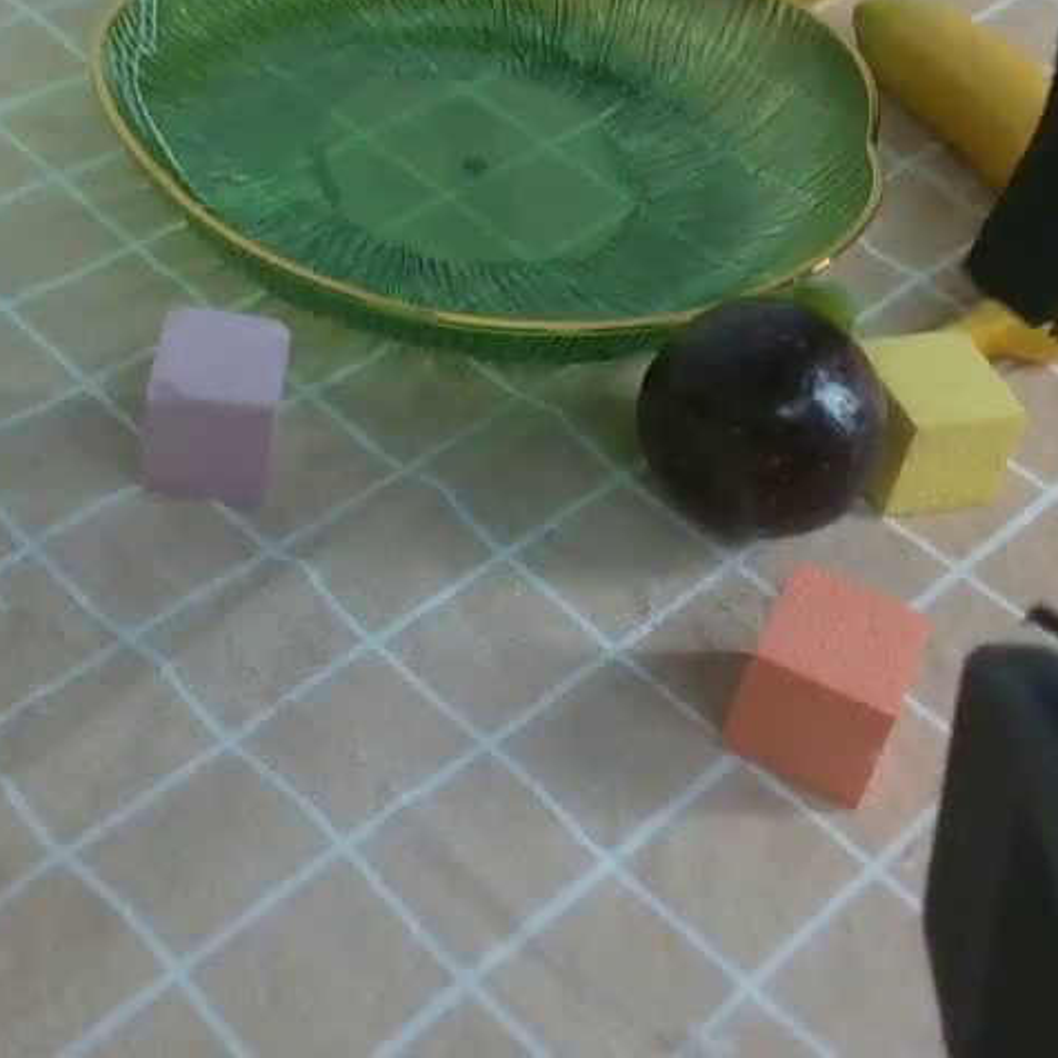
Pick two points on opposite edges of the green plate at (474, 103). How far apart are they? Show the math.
Actual size ~ 23.9 cm
Opposite edges: (95, 40), (883, 190)
Apparent size = sqrt((883 - 95)**2 + (190 - 40)**2) = 802 px
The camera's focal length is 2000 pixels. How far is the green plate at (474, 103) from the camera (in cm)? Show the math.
Distance from the camera = focal length * actual size / apparent size = 2000 * 23.9 / 802 = 59.6 cm
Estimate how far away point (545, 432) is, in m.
0.55
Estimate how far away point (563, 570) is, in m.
0.52
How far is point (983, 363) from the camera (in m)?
0.53
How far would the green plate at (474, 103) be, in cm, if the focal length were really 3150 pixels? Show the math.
Distance from the camera = focal length * actual size / apparent size = 3150 * 23.9 / 802 = 93.9 cm
